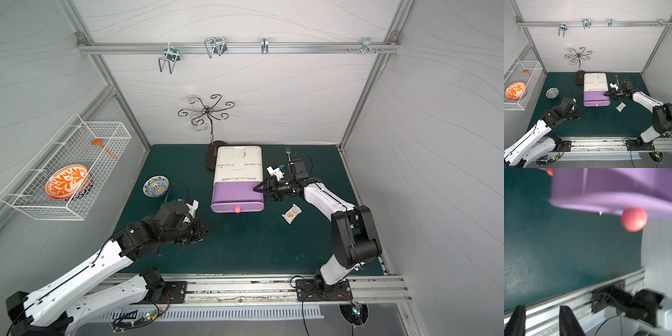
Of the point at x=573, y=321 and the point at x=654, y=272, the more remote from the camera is the point at x=654, y=272.
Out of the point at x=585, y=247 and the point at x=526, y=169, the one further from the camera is the point at x=585, y=247.
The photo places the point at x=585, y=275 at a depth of 43.3cm.
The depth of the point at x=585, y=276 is 43.6cm.
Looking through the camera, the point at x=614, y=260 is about 55.8cm away.
